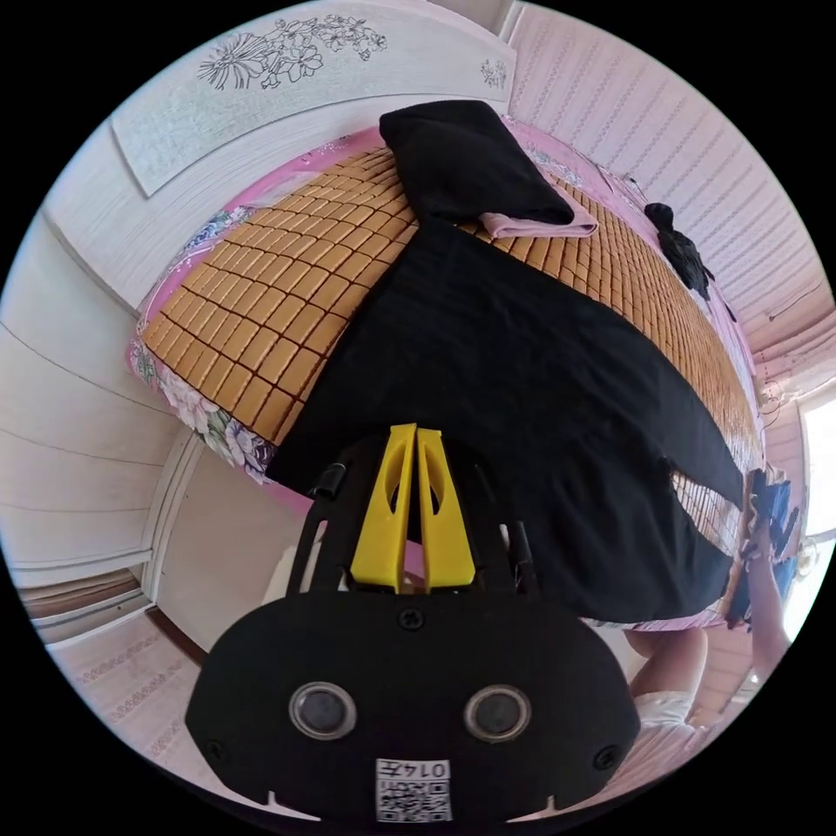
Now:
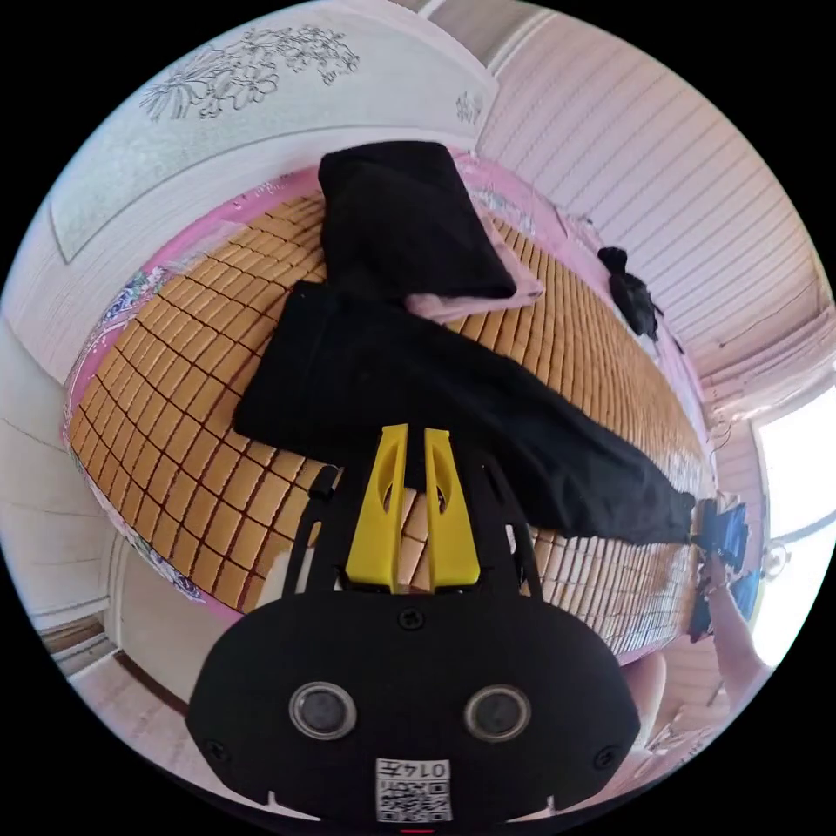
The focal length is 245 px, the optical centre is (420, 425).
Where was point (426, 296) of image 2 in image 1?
[498, 214]
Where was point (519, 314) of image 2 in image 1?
[578, 243]
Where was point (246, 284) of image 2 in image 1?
[337, 207]
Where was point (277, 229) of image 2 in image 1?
[351, 173]
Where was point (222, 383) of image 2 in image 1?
[325, 271]
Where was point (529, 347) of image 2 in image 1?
[590, 269]
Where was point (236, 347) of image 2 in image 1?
[336, 247]
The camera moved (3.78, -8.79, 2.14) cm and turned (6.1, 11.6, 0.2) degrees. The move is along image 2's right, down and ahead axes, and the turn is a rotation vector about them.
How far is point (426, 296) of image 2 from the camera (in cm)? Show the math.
Match in image 1: (498, 214)
Lens distortion: too large to triangulate
Depth: about 23.0 cm
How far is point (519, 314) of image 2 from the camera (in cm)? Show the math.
Match in image 1: (578, 243)
Lens distortion: too large to triangulate
Depth: about 32.6 cm
